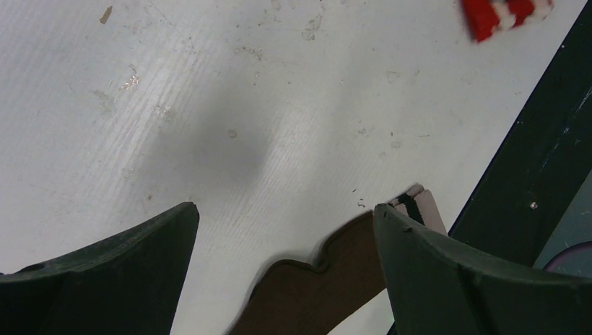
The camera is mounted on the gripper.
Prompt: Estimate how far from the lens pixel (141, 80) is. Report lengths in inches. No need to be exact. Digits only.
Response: 8

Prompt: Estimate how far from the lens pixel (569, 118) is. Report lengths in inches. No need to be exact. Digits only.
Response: 13

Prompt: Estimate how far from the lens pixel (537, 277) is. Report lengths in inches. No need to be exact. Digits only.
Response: 2

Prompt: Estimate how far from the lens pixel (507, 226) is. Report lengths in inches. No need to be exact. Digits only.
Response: 13

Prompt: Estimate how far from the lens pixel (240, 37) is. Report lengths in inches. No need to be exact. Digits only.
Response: 9

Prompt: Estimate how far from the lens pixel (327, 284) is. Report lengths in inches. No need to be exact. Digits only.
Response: 11

